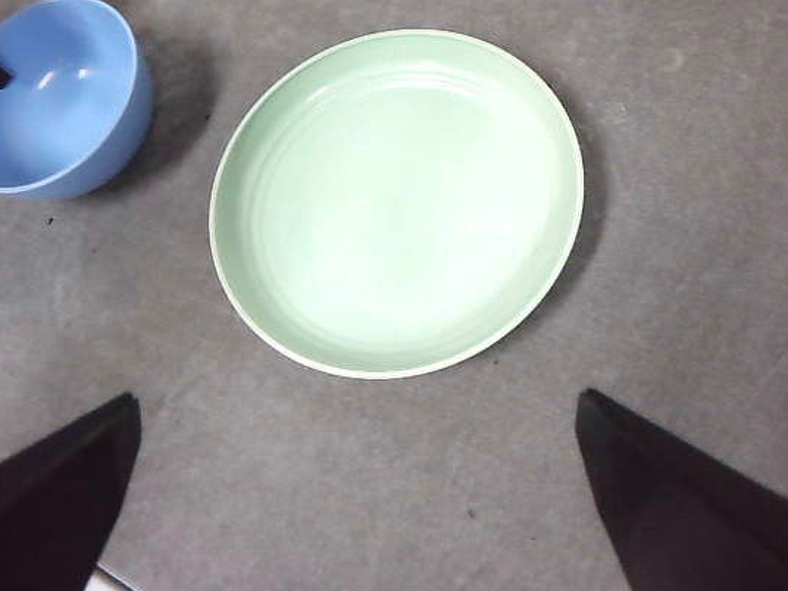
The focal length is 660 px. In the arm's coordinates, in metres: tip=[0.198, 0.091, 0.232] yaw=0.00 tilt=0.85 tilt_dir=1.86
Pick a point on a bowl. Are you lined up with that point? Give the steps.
Bowl: at (47, 94)
Going straight down, the gripper lands at: (495, 504)
Error right in the image ≈ -0.277 m
Error up in the image ≈ 0.260 m
Image right, in the arm's axes = (cos(yaw), sin(yaw)) = (cos(0.00), sin(0.00)) = (1.000, 0.000)
Image up, in the arm's axes = (-sin(yaw), cos(yaw)) = (0.000, 1.000)
Move = error right · image right + error up · image up = -0.277 · (1.000, 0.000) + 0.260 · (0.000, 1.000) = (-0.277, 0.260) m
Goal = tip + move = (0.198, 0.091) + (-0.277, 0.260) = (-0.079, 0.351) m
Length of the move = √((-0.277)² + 0.260²) = 0.380 m
Lined up (within 0.02 m)? 0.380 ≥ 0.02, so no
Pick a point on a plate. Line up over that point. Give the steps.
Plate: at (400, 197)
Going straight down, the gripper lands at: (495, 504)
Error right in the image ≈ -0.038 m
Error up in the image ≈ 0.159 m
Image right, in the arm's axes = (cos(yaw), sin(yaw)) = (cos(0.00), sin(0.00)) = (1.000, 0.000)
Image up, in the arm's axes = (-sin(yaw), cos(yaw)) = (0.000, 1.000)
Move = error right · image right + error up · image up = -0.038 · (1.000, 0.000) + 0.159 · (0.000, 1.000) = (-0.038, 0.159) m
Goal = tip + move = (0.198, 0.091) + (-0.038, 0.159) = (0.160, 0.250) m
Length of the move = √((-0.038)² + 0.159²) = 0.163 m
Lined up before moving (within 0.02 m)? 0.163 ≥ 0.02, so no
